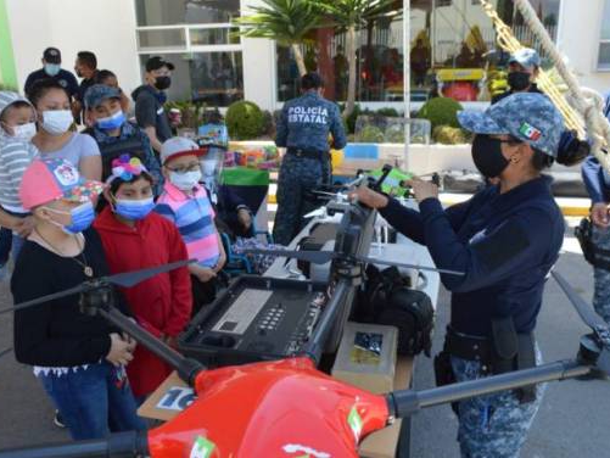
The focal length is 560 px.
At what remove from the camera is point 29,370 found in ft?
13.7

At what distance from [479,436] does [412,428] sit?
4.21 feet

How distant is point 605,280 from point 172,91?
453 inches

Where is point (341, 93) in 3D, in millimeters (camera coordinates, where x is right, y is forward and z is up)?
(795, 12374, 2968)

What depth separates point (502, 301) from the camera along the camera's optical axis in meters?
2.09

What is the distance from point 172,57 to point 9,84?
375 centimetres

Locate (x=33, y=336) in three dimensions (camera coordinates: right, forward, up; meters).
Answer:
(-1.05, 2.14, -0.41)

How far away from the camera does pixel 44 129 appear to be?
12.1 feet

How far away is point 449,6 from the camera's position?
38.1ft

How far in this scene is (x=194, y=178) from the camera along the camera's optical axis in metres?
3.49

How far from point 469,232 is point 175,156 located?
1963mm

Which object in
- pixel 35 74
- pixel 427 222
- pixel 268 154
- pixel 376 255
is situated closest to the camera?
pixel 427 222

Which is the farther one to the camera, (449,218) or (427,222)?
(449,218)

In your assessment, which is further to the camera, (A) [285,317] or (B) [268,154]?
(B) [268,154]

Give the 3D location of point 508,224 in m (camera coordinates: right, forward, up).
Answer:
(0.69, 1.93, 0.01)

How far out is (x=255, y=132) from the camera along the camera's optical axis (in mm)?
11381

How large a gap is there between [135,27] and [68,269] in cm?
1212

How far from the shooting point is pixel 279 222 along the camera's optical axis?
20.3 ft

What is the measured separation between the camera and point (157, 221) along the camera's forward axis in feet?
9.41

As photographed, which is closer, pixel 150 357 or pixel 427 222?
pixel 427 222

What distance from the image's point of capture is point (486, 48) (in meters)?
11.6

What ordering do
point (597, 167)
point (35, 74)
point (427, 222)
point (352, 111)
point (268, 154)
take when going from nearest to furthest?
point (427, 222), point (597, 167), point (35, 74), point (268, 154), point (352, 111)

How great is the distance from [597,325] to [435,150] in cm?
823
